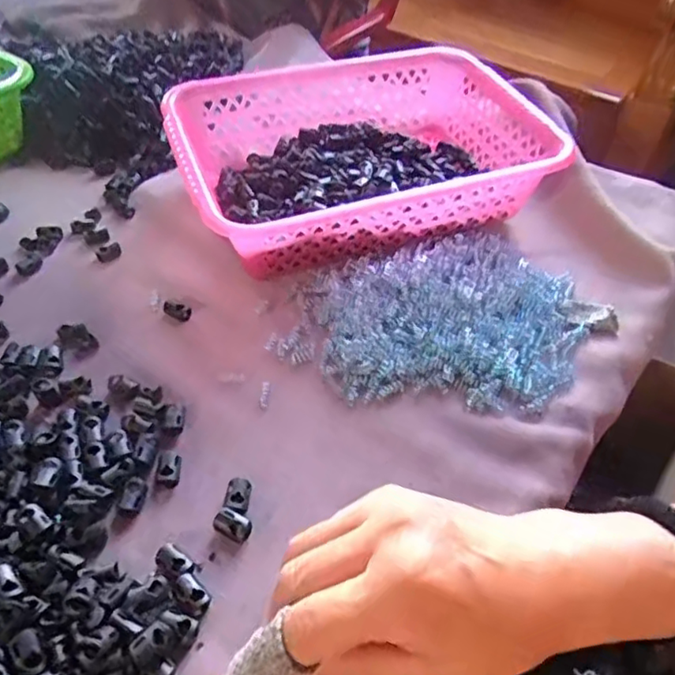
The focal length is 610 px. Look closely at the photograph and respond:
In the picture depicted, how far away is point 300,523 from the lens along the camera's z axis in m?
0.348

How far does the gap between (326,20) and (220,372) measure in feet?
2.629

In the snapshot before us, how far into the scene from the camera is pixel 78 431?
1.235ft

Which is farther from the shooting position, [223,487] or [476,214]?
[476,214]

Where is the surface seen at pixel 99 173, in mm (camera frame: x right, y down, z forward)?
(-231, -159, 589)

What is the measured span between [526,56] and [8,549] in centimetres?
146.5

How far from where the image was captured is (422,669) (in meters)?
0.225

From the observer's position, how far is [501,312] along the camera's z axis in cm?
45.2

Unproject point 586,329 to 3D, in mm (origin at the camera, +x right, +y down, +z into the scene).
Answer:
(186, -6, 460)

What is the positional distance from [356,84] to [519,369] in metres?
0.348

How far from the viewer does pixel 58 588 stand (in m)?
0.309

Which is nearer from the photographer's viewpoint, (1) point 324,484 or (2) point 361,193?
(1) point 324,484

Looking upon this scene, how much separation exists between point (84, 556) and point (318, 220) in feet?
0.862

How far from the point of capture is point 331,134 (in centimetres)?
58.5

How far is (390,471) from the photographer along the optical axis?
375mm

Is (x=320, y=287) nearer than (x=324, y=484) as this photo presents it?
No

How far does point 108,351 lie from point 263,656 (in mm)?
269

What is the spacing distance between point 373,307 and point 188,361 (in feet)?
0.453

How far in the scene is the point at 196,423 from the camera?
0.392 metres

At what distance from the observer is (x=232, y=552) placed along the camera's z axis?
0.336 meters

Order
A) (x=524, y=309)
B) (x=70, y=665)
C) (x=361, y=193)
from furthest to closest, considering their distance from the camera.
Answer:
(x=361, y=193) > (x=524, y=309) > (x=70, y=665)

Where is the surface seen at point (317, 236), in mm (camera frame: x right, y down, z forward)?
(-15, -77, 464)

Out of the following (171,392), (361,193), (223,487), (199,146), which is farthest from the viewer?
(199,146)
